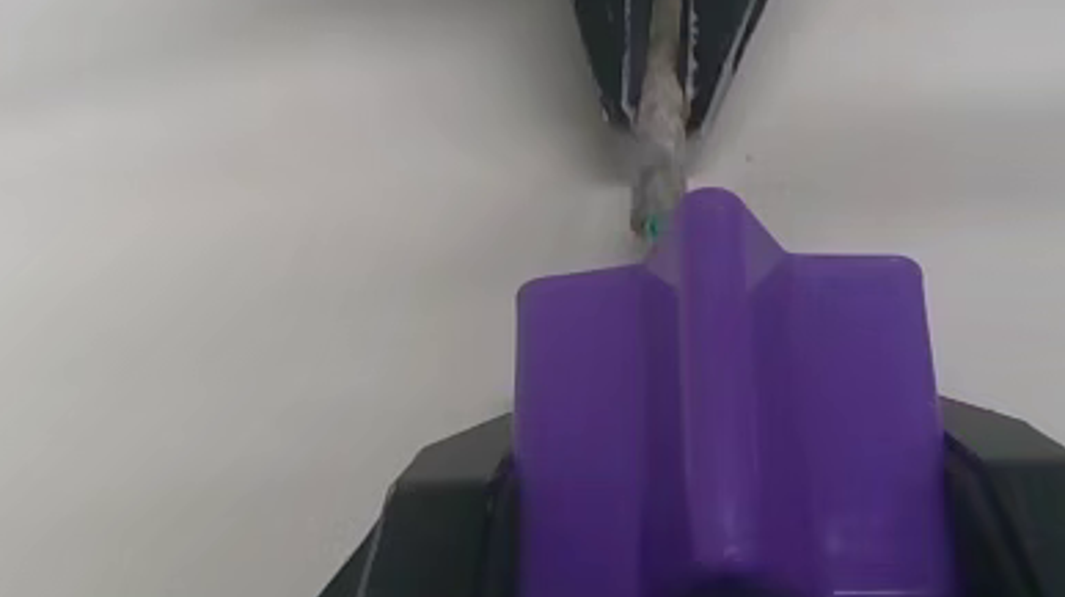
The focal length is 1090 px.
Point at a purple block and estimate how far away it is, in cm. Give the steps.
Position in the image: (733, 430)
Edge pixels: (514, 431), (938, 412)
Apparent span = sqrt((938 - 514)^2 + (431 - 412)^2) = 424 px
True span: about 3.0 cm
Depth = focal length * true span / apparent span = 1090 * 3.0 / 424 = 7.7 cm
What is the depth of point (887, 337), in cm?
7.9
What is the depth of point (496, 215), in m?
0.12
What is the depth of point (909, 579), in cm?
7.1
